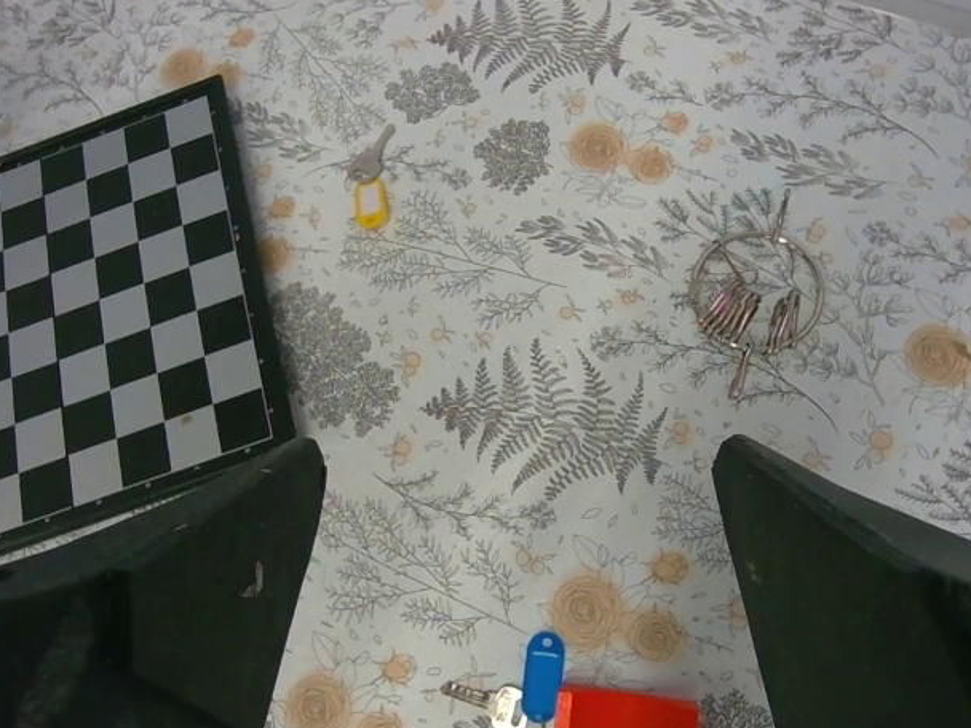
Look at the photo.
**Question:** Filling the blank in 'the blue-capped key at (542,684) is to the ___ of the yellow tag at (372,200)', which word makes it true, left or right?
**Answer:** Right.

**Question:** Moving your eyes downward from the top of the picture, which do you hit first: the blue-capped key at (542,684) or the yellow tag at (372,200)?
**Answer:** The yellow tag.

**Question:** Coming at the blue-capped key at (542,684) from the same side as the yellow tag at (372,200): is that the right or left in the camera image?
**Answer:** Left.

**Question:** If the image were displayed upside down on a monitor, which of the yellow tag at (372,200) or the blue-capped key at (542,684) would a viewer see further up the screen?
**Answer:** The blue-capped key.

